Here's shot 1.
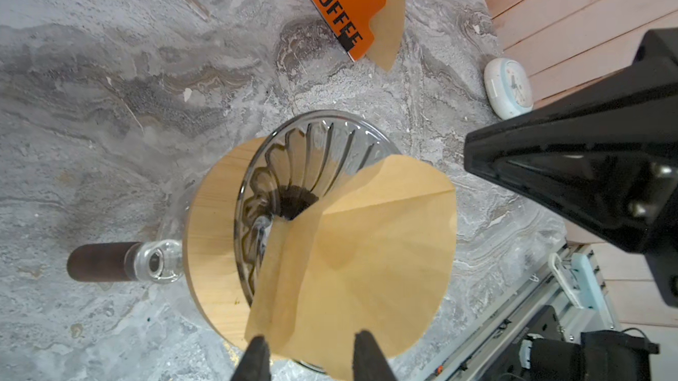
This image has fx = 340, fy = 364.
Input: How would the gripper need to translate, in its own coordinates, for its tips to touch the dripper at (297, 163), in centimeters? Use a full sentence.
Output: In the end effector's own frame, reaching the dripper at (297, 163) takes a move of 0.6 cm to the left, 0.5 cm up and 9.4 cm forward.
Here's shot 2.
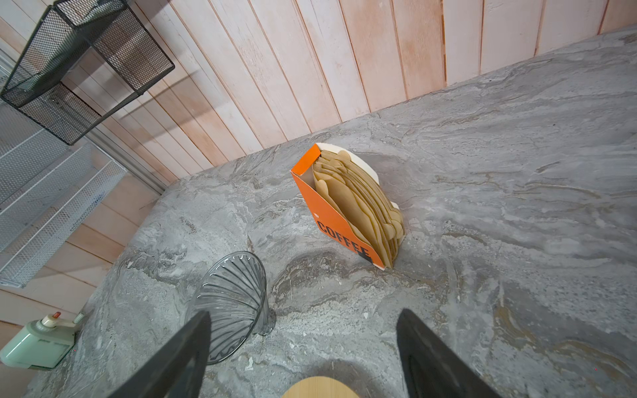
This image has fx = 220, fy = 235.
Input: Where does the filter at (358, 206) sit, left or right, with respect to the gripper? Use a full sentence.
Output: With respect to the fingers, the filter at (358, 206) is located on the right.
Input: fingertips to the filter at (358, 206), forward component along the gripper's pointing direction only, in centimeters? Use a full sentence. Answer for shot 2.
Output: Projected onto the approach axis, the distance from the fingertips to the filter at (358, 206) comes to 15.8 cm.
